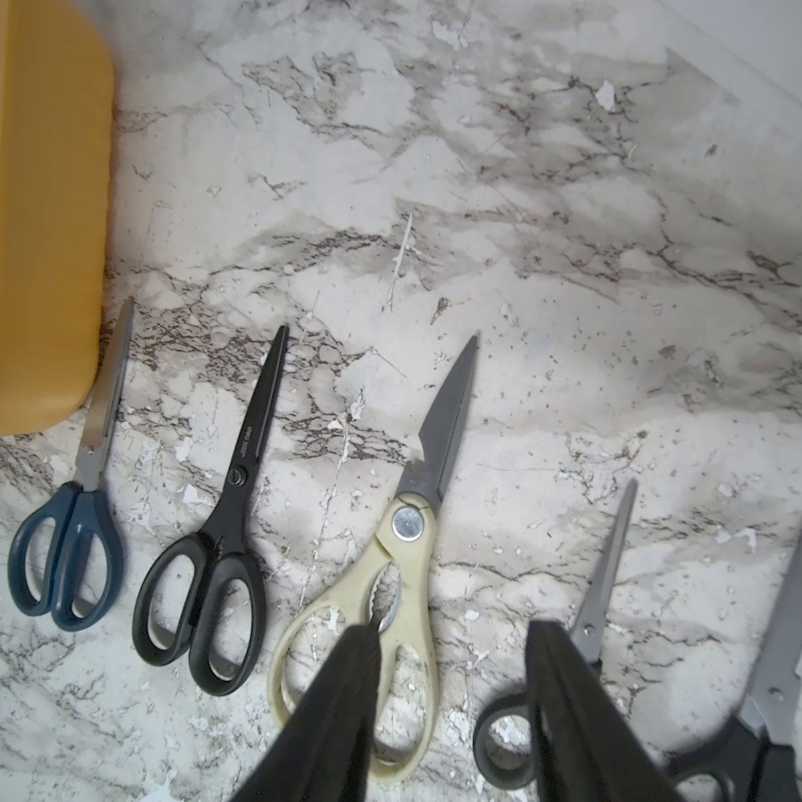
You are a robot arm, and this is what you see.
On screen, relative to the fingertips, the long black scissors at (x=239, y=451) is higher.
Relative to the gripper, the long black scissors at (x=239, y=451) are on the left.
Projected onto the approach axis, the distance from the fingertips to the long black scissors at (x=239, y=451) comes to 131 millimetres.
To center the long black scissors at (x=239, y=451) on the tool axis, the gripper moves 104 millimetres to the left and 38 millimetres down.
